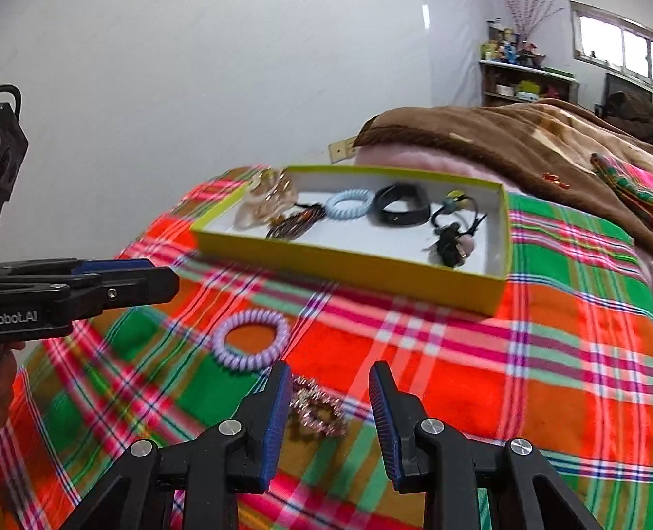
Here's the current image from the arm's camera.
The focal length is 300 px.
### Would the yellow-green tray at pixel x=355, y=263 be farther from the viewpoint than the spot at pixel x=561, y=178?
no

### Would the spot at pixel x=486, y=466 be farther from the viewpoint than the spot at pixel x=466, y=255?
no

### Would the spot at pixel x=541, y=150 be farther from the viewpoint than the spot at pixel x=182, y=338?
yes

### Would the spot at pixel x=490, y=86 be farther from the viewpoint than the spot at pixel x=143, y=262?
yes

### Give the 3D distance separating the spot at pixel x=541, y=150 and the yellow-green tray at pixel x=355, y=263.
538 millimetres

